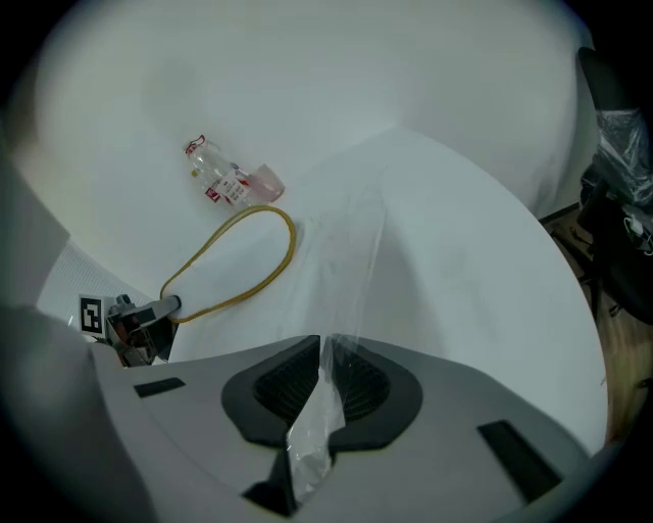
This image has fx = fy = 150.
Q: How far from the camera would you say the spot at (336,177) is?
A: Its depth is about 12.5 in.
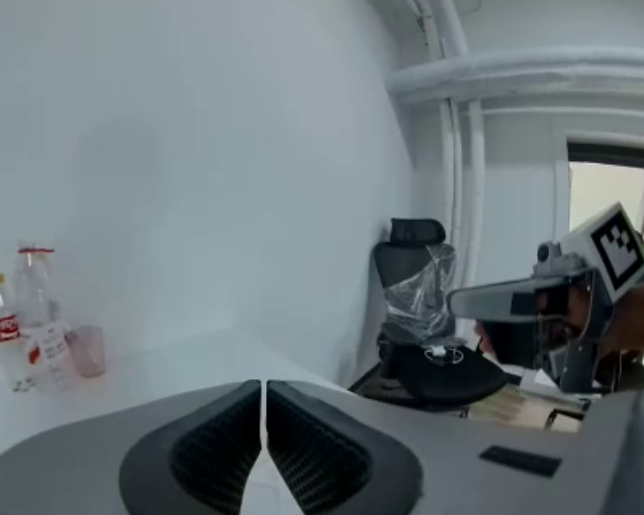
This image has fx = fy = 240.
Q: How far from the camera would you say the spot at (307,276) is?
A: Its depth is about 39.0 in.
